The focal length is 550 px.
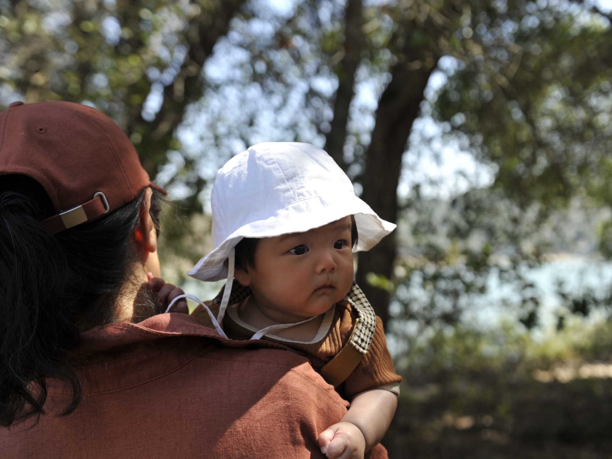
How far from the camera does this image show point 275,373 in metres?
1.10

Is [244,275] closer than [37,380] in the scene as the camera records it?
No

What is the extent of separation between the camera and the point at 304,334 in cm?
142

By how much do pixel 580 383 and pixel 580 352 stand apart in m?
1.59

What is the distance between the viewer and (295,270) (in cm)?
134

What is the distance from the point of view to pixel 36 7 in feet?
16.5

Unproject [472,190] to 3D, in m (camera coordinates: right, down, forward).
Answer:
(1.54, -0.36, 5.07)

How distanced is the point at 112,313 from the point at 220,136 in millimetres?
3184

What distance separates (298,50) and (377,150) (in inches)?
42.5

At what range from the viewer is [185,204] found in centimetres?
379

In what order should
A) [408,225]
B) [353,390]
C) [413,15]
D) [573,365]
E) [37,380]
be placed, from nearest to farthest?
[37,380] → [353,390] → [413,15] → [408,225] → [573,365]

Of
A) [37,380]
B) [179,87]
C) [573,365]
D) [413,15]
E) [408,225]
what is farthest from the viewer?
[573,365]

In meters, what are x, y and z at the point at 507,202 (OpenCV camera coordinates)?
(2.01, -0.27, 5.44)

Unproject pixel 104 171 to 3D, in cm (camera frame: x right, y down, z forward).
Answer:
(-45, -13, 123)

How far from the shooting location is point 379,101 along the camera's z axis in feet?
13.8

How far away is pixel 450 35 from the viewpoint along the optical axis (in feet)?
11.3

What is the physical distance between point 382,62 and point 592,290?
11.8 ft

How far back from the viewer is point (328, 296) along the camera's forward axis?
4.44 ft

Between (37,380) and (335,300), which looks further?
(335,300)

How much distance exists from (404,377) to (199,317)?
210 inches

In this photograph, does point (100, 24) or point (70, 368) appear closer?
point (70, 368)

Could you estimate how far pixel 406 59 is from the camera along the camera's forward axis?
399cm

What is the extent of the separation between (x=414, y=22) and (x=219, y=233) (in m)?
2.99
